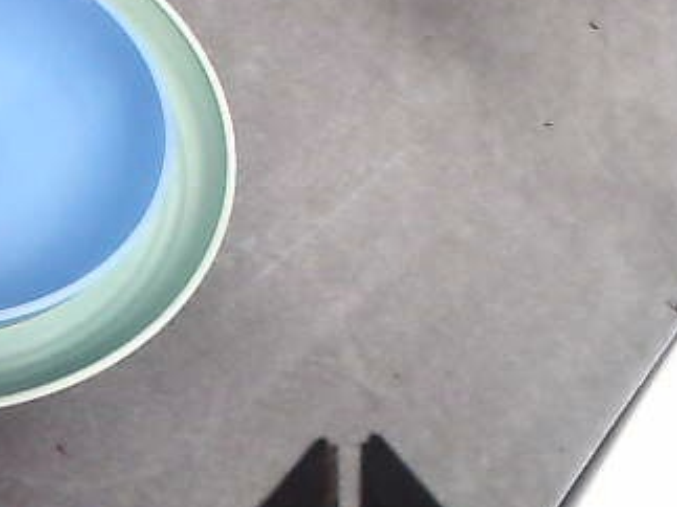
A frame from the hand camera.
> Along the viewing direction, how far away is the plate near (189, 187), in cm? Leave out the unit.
34.2
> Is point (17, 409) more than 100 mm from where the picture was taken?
yes
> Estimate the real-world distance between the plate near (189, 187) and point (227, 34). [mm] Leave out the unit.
98
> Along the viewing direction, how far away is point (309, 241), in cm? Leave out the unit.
38.3
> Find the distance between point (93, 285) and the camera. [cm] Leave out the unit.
31.8
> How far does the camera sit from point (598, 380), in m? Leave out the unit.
0.406
